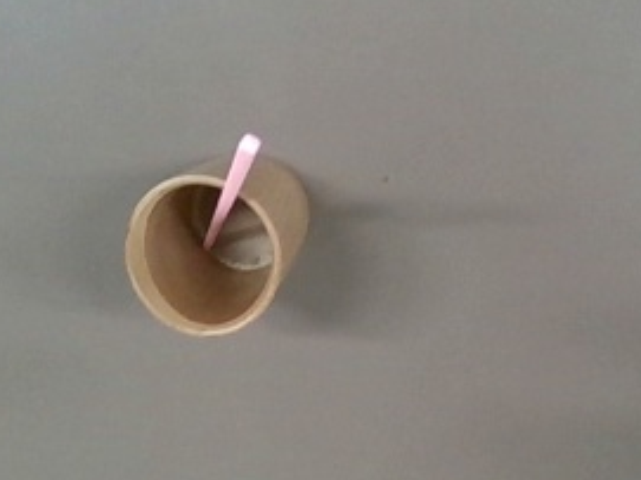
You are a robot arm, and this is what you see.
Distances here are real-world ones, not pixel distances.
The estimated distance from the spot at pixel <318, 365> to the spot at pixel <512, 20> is 251 millimetres.
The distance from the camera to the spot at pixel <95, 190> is 593 millimetres.
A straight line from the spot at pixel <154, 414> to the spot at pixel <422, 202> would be 229 millimetres long.
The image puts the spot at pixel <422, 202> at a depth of 574 millimetres.
